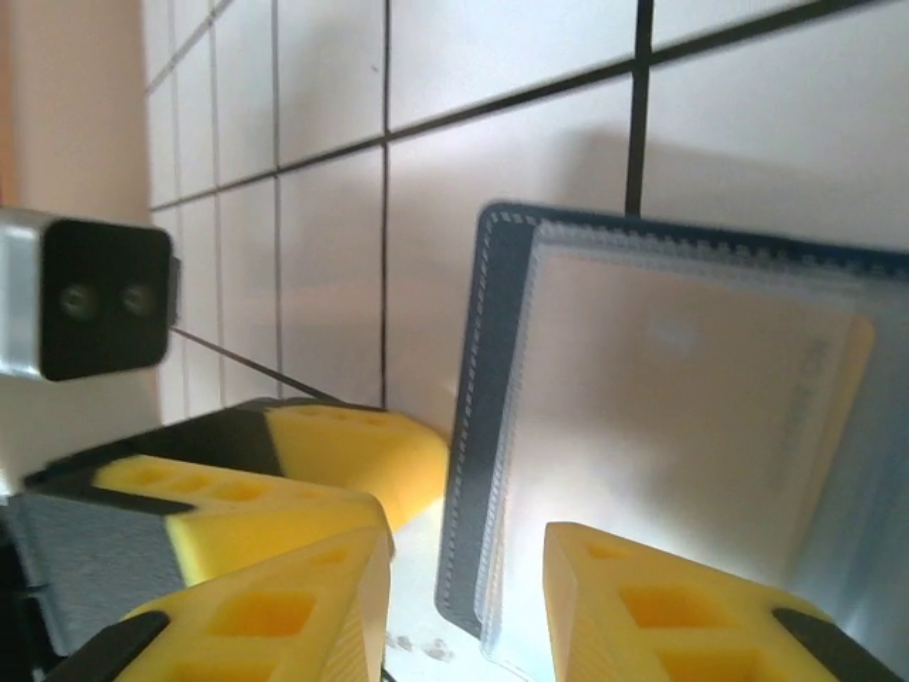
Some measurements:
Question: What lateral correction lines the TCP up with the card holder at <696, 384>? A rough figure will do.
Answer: 4 cm to the right.

